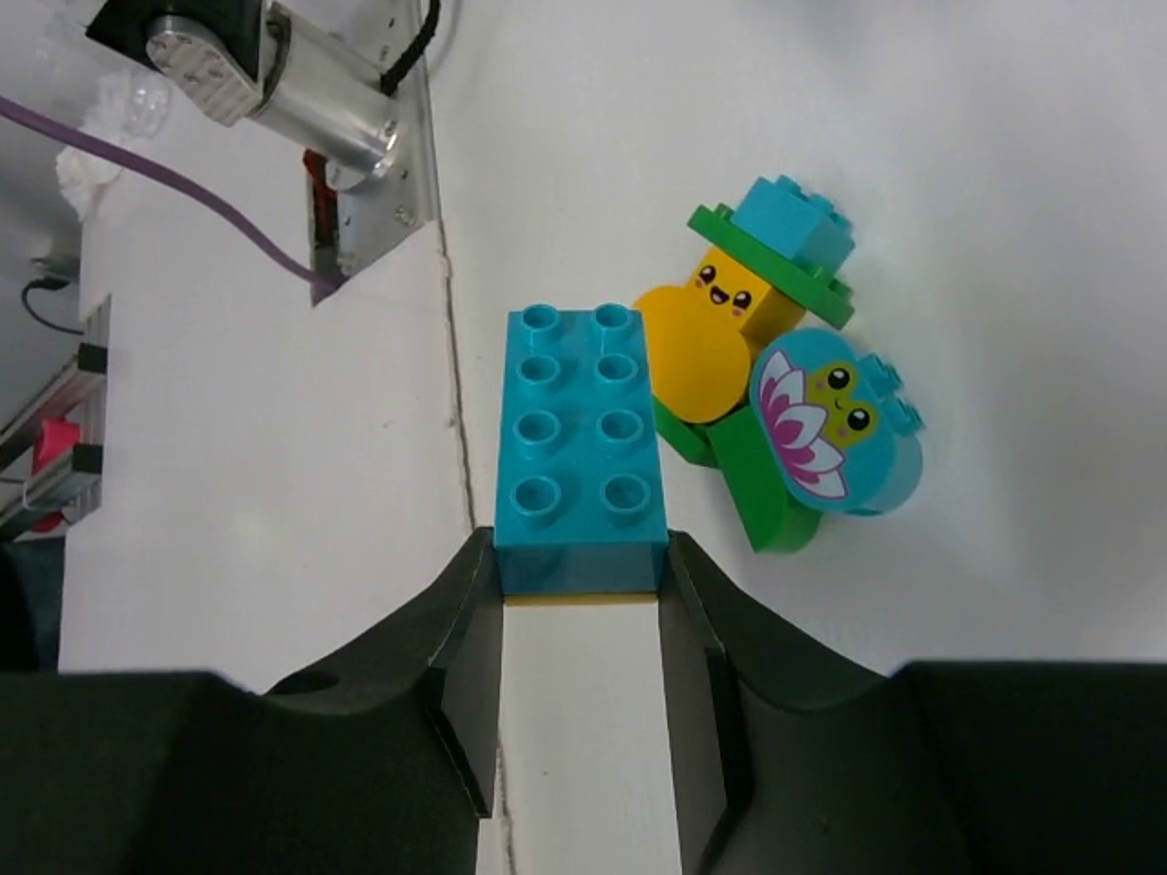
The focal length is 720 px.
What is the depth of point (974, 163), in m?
0.24
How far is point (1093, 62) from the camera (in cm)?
22.2
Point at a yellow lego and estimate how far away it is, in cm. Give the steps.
Pixel: (726, 287)
Endpoints: (726, 324), (759, 278)
Span in pixels = √((759 − 726)² + (324 − 278)²) = 57 px
Physical span ≈ 1.9 cm
Depth = focal length × physical span ÷ span in pixels = 720 × 1.9 ÷ 57 = 24.0 cm
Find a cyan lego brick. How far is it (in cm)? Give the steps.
Pixel: (580, 527)
Endpoints: (500, 450), (657, 450)
Span in pixels = 657 − 500 = 157 px
Physical span ≈ 3.1 cm
Depth = focal length × physical span ÷ span in pixels = 720 × 3.1 ÷ 157 = 14.2 cm
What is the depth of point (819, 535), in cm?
25.7
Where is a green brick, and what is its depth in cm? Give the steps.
Pixel: (779, 524)
Endpoints: (725, 417), (796, 549)
Span in pixels = √((796 − 725)² + (549 − 417)²) = 150 px
Physical span ≈ 5.1 cm
Depth = focal length × physical span ÷ span in pixels = 720 × 5.1 ÷ 150 = 24.5 cm
